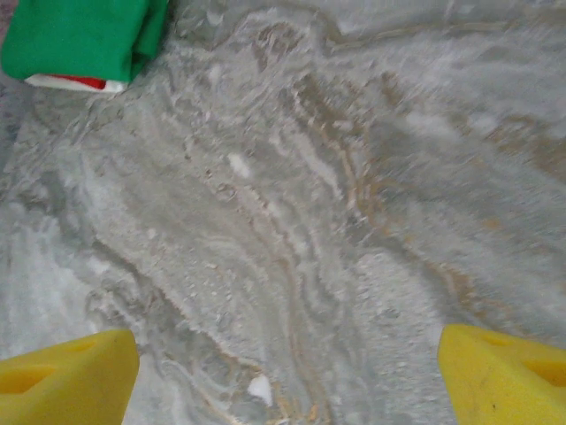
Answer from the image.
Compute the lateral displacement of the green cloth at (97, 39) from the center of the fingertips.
19.9 centimeters to the left.
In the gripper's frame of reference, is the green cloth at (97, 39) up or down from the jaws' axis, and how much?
8.4 centimeters up.
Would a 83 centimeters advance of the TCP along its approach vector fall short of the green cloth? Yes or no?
No.
